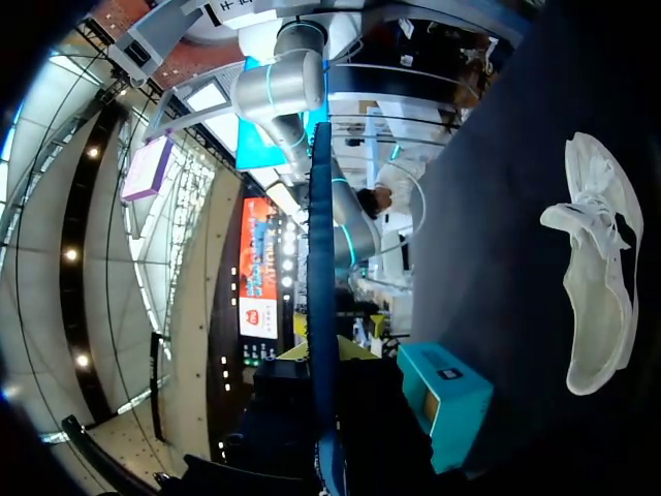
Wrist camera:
Which is closer: pixel (200, 120), pixel (473, 103)?
(A) pixel (473, 103) (B) pixel (200, 120)
Answer: A
Find out if pixel (431, 132) is farther than 1.3 m from the camera
(A) Yes (B) No
Answer: A
What's the camera's distance to pixel (472, 285)?
(A) 0.47 m (B) 0.73 m
Answer: A
Identify whichever of pixel (272, 322) and pixel (259, 149) lies farther from the camera.
(A) pixel (272, 322) (B) pixel (259, 149)
Answer: A
What's the distance from my viewpoint to pixel (391, 110)?
(A) 2.43 m (B) 1.71 m (C) 1.21 m (D) 0.85 m
Answer: B
I need the actual distance from pixel (473, 103) to pixel (431, 132), not the on-screen one.
(A) 0.56 m (B) 1.38 m (C) 0.88 m (D) 0.36 m
Answer: A
How far is pixel (259, 149) from pixel (391, 110)?
(A) 4.50 m (B) 2.00 m (C) 3.00 m (D) 1.34 m
Answer: D
